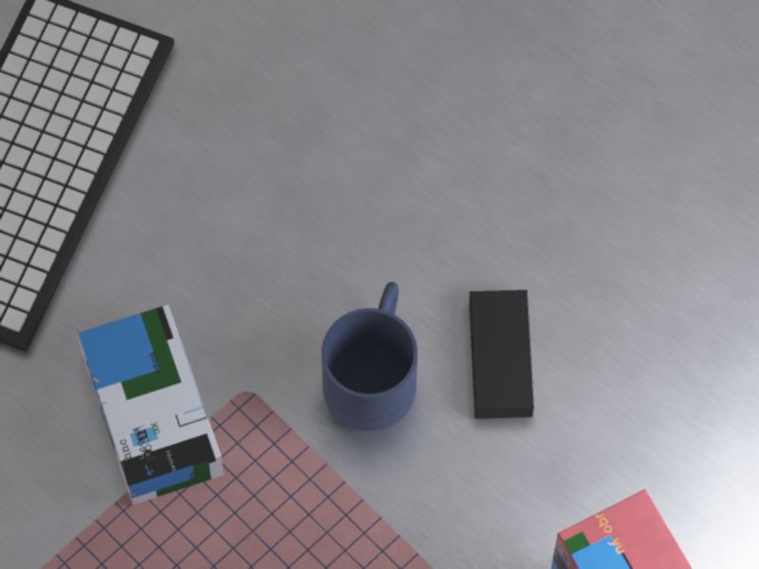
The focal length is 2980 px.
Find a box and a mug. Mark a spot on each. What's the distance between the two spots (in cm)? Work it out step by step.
Box: at (501, 354), depth ~ 237.5 cm
Mug: at (370, 366), depth ~ 239.1 cm
Difference across the image ~ 10.5 cm
Depth difference = 239.1 - 237.5 = 1.6 cm
Total distance = sqrt(difference across the image**2 + depth difference**2) = sqrt(10.5**2 + 1.6**2) = 10.6 cm
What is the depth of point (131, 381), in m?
2.337
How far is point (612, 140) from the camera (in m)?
2.474
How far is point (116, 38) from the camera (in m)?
2.490
